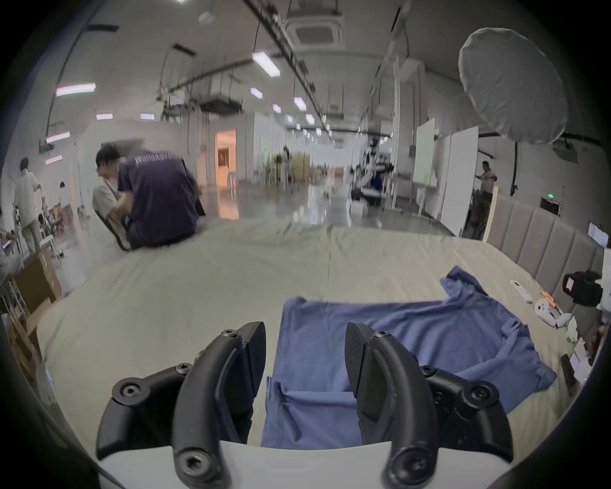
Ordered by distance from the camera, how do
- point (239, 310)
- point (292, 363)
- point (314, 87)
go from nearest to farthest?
point (292, 363)
point (239, 310)
point (314, 87)

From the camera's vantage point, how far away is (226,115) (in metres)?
5.410

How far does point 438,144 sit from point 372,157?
1.531 metres

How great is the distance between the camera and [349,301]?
0.411 m

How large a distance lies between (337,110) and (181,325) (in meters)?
7.710

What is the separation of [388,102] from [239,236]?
7.215m

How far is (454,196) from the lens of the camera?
7.548 feet

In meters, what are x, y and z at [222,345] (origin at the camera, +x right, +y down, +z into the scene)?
(-0.037, 0.044, 0.067)

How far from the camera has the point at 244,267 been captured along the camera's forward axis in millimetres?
532

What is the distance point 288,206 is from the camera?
3622 millimetres

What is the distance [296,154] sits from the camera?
239.68 inches

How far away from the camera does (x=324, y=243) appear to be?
2.347 feet

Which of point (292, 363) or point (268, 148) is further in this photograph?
point (268, 148)

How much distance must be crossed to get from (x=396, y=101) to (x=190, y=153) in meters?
7.472

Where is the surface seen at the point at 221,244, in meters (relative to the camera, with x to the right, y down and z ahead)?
(-0.343, -0.006, 0.684)

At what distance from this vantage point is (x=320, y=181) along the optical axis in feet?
20.521

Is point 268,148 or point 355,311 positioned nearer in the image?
point 355,311

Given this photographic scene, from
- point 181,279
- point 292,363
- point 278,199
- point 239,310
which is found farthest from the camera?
point 278,199

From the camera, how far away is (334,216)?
10.003ft

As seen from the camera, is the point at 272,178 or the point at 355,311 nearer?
the point at 355,311

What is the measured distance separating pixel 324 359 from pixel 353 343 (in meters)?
0.220

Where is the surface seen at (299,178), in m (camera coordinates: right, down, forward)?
(-0.228, -2.455, 6.359)

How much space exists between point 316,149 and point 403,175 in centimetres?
397.8
